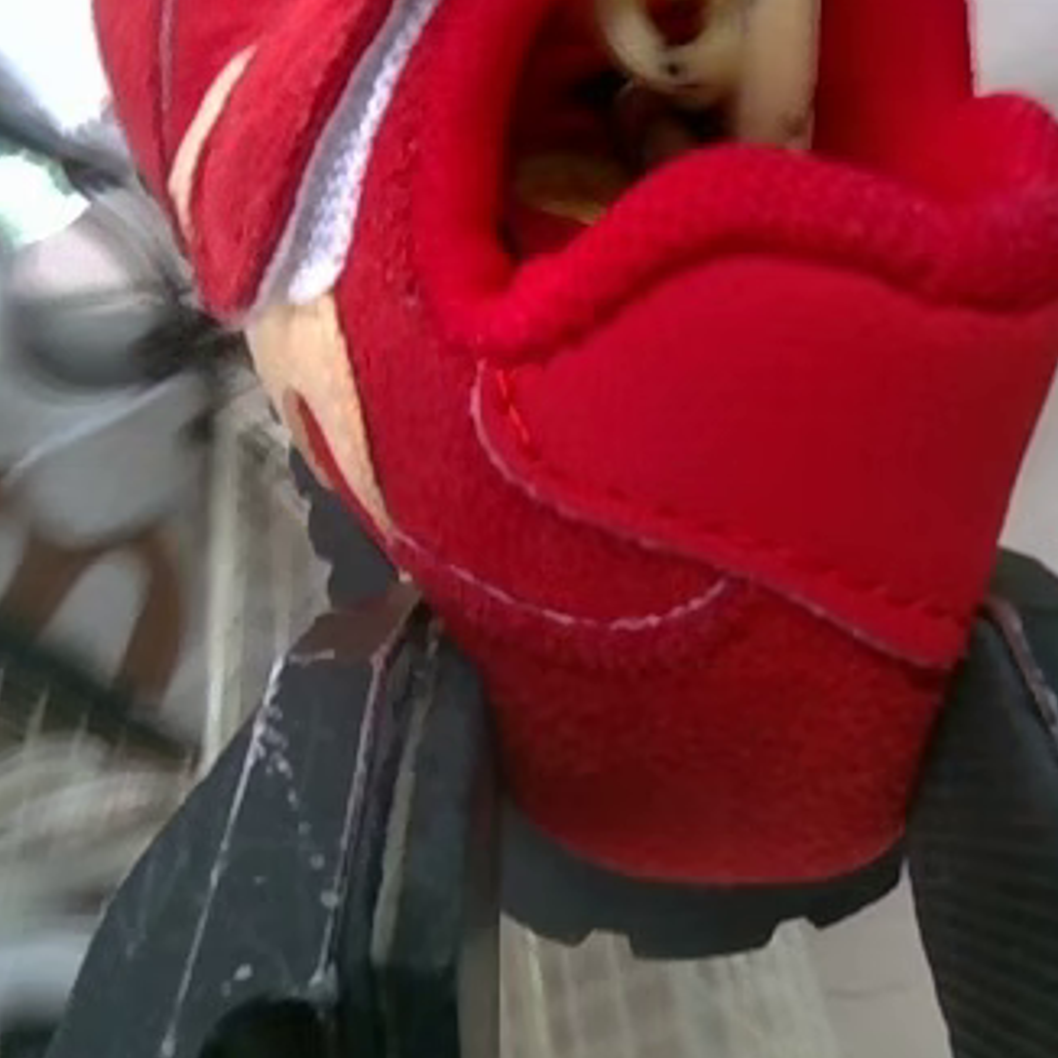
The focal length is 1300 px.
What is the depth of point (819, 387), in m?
0.065
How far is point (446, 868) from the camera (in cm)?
6.2
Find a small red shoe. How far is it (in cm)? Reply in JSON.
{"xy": [689, 446], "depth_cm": 6.7}
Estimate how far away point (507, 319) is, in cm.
6.7
